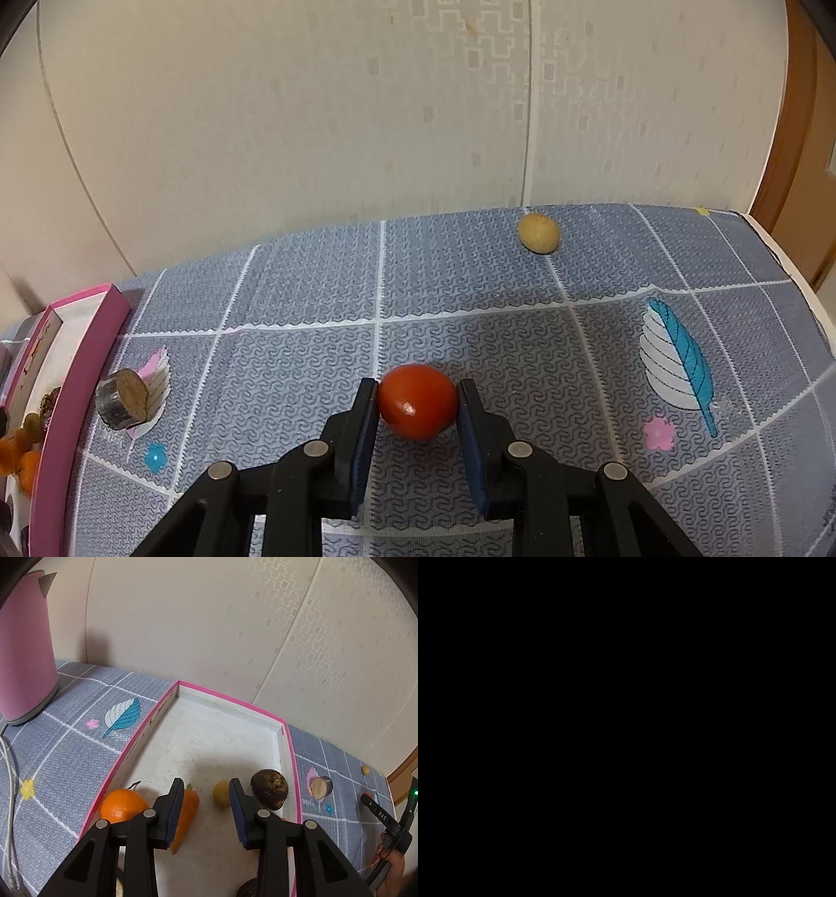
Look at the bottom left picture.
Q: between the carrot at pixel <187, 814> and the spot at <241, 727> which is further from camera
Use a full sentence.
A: Measured from the camera, the farther of the carrot at pixel <187, 814> and the spot at <241, 727> is the spot at <241, 727>.
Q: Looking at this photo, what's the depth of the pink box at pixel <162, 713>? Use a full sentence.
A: The estimated depth of the pink box at pixel <162, 713> from the camera is 21.3 cm.
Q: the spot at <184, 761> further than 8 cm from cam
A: yes
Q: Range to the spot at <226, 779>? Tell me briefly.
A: The depth of the spot at <226, 779> is 17.4 cm.
